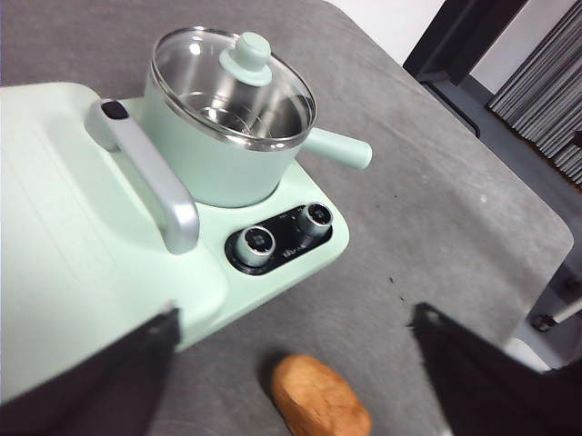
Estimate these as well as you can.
1. Which is further into the scene, the point at (123, 53) or the point at (2, 249)?
The point at (123, 53) lies farther out.
2. How much distance separates the camera from the point at (225, 212), in inches?
Its depth is about 15.6 inches.
3. Tell me how far into the scene the point at (488, 335) sits, measured from the camera. Report lengths in inches.
Roughly 20.9 inches.
4. I need to know: is the point at (356, 144) nearer the camera than the point at (161, 370) is? Write 1 for yes and 0 for no.
0
5. Along the viewing direction, how far away is the point at (340, 59), in inches?
The depth is 33.4 inches.
